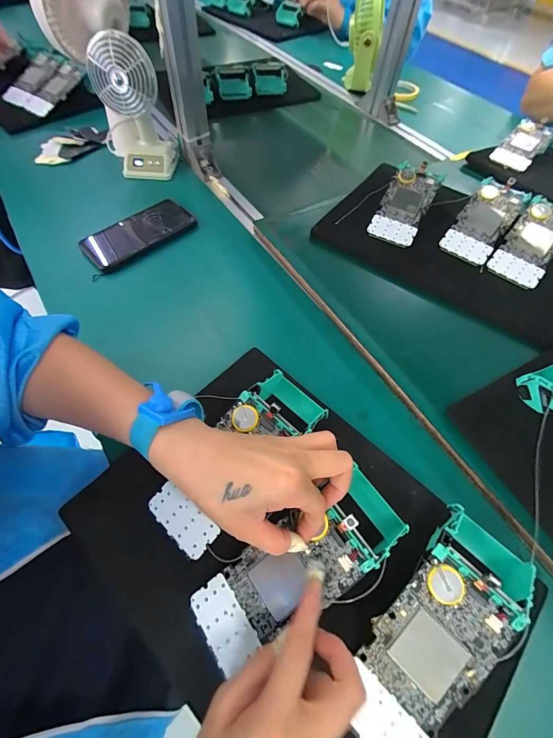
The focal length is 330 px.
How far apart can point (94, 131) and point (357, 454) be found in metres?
0.772

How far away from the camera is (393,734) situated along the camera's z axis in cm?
22.1

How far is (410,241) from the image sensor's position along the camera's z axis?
0.476 metres

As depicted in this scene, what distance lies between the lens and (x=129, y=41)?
0.418 meters

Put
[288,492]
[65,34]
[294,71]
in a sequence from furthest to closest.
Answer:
1. [294,71]
2. [65,34]
3. [288,492]

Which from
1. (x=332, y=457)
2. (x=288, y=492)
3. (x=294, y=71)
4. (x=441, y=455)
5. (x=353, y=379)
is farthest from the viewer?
(x=294, y=71)

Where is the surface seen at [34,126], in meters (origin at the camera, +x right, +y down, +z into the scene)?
(-0.475, -0.473, 0.641)

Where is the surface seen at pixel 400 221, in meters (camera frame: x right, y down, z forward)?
(0.184, -0.218, 0.486)

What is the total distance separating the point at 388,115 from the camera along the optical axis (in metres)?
0.762

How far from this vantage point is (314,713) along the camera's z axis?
183 millimetres

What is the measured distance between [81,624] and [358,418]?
33.2 centimetres

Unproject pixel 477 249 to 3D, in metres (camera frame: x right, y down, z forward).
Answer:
(0.287, -0.170, 0.467)

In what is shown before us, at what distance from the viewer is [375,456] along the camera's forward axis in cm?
32.6

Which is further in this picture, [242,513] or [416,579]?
[416,579]

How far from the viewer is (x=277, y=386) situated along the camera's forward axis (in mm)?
351

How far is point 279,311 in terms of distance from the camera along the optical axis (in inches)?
27.20

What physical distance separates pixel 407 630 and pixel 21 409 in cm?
34.1

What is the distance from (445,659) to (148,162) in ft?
2.388

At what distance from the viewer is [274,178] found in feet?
2.403

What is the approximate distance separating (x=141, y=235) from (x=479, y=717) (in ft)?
2.699

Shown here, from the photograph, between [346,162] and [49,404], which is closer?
[49,404]

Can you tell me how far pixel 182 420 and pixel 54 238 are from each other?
81.6cm

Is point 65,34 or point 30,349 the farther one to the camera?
point 65,34
